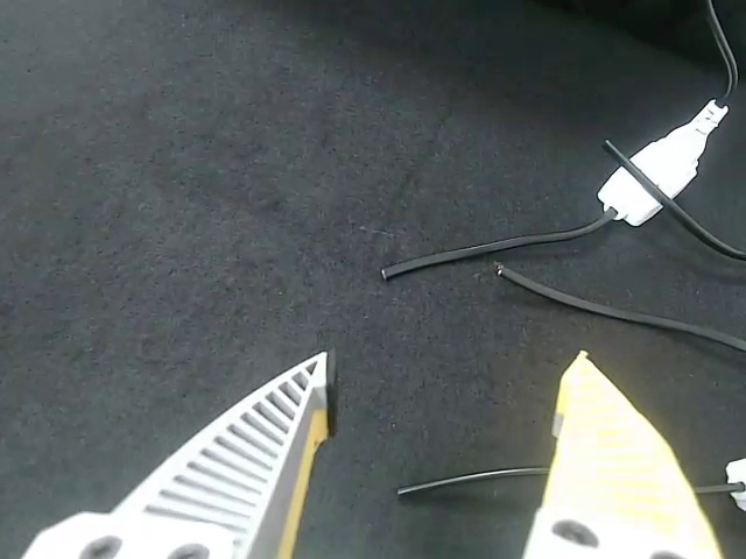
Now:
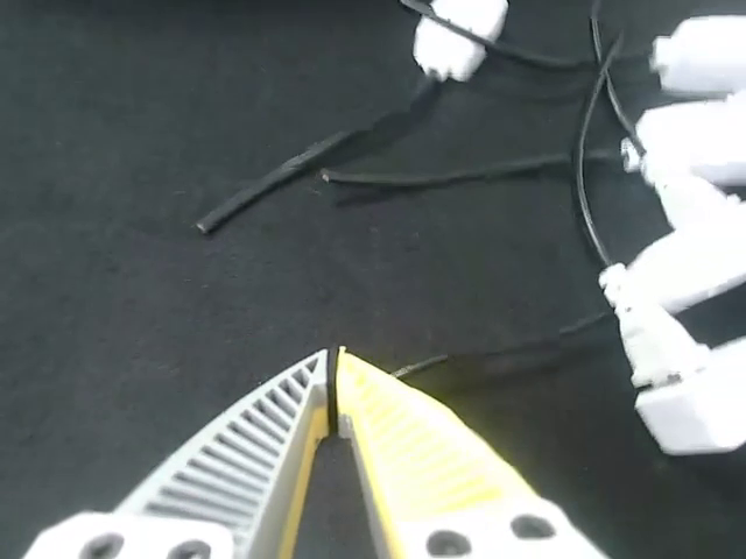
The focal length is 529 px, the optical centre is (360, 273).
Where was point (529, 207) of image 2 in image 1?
[663, 363]
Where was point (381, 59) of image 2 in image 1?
[569, 186]
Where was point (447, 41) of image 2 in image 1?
[634, 189]
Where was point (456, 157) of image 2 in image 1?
[611, 294]
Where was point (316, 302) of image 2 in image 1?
[460, 373]
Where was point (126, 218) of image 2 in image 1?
[329, 245]
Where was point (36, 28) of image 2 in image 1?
[298, 62]
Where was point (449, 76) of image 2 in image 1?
[623, 218]
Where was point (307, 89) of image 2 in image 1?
[499, 189]
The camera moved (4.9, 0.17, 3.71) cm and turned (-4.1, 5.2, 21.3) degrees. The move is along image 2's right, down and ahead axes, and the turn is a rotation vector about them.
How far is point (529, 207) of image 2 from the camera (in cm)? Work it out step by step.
Match in image 1: (663, 363)
Lens distortion: small
With the camera's turn undone = (663, 363) rotated by (4.1, -5.2, -21.3) degrees = (607, 220)
Shift in x = 607 - 529 = 78 px
Pixels from centre = 607 - 360 = 247 px
Depth = (focal length * move right - pixels from centre * move ahead) / shift = (529 * 4.9 - 247 * 3.71) / 78 = (2592.1 - 916.37) / 78 = 1675.73 / 78 = 21.5 cm
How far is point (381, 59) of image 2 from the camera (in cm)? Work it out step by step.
Match in image 1: (569, 186)
Lens distortion: small
With the camera's turn undone = (569, 186) rotated by (4.1, -5.2, -21.3) degrees = (468, 89)
Shift in x = 468 - 381 = 87 px
Pixels from centre = 468 - 360 = 108 px
Depth = (focal length * move right - pixels from centre * move ahead) / shift = (529 * 4.9 - 108 * 3.71) / 87 = (2592.1 - 400.68) / 87 = 2191.42 / 87 = 25.2 cm
